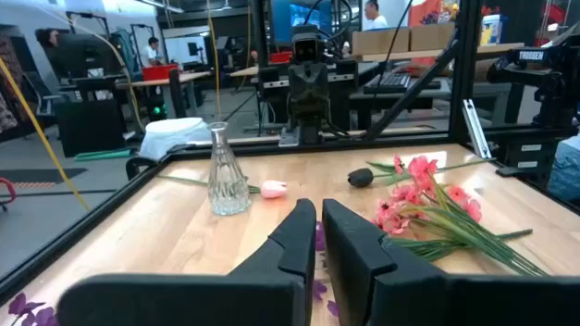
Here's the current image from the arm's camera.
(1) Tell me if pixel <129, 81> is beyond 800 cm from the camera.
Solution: no
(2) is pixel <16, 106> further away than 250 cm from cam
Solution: yes
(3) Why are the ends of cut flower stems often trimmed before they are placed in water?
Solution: To help them absorb water
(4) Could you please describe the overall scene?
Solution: A dark gripper extends over a light wooden tabletop on which a clear vase and assorted flowers are placed. Behind the table is a busy indoor workspace with robotic equipment, desks, cables and cardboard boxes. A few people are visible in the background.
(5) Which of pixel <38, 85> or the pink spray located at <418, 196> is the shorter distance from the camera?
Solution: the pink spray located at <418, 196>
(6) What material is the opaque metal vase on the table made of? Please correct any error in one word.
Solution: Glass
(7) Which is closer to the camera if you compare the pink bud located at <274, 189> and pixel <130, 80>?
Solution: the pink bud located at <274, 189>
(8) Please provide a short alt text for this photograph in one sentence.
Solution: A robot gripper faces a wooden table holding a clear vase and several flowers in a workshop.
